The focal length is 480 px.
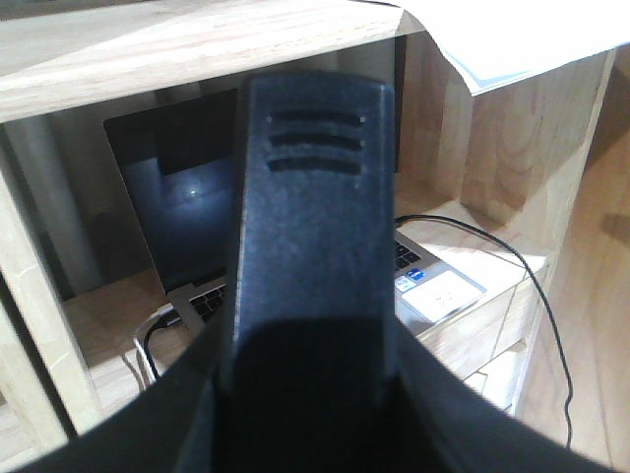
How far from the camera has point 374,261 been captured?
89 millimetres

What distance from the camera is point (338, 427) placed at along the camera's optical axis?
7.6 cm

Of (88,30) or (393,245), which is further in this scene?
(88,30)

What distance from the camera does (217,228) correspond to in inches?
23.99

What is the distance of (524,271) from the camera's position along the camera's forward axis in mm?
626

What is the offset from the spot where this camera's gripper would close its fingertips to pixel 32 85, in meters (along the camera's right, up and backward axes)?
(-0.126, 0.091, -0.108)

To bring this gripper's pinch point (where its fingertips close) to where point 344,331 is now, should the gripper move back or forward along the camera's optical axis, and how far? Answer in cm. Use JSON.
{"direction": "back", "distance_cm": 3.6}

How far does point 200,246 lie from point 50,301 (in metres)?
0.328

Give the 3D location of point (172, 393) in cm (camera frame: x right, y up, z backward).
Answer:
(-2.0, -2.8, -7.6)

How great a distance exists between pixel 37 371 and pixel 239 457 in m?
0.279

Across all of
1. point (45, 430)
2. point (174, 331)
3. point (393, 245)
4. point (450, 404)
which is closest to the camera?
point (450, 404)

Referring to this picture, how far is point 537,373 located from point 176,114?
2.246ft

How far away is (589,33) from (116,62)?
1.127ft

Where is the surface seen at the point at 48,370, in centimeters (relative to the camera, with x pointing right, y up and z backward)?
(-15.1, -9.2, -29.2)

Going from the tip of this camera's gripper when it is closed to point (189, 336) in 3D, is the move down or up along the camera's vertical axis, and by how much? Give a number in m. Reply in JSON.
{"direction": "down", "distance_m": 0.104}

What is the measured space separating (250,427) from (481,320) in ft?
1.955

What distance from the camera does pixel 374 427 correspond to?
76 millimetres

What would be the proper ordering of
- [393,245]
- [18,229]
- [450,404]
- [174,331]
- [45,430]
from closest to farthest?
[450,404]
[393,245]
[18,229]
[45,430]
[174,331]

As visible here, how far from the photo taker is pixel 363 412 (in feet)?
0.258

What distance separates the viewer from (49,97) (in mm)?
233

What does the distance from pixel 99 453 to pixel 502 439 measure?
0.167 feet

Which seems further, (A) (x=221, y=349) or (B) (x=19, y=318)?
(B) (x=19, y=318)

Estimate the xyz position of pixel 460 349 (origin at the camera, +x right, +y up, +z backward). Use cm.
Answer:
(19.9, -16.8, -61.2)

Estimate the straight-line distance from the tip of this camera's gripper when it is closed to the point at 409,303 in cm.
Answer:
46.5

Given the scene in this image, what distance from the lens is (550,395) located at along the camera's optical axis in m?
0.789

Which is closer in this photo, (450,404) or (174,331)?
(450,404)

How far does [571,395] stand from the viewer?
74.9 cm
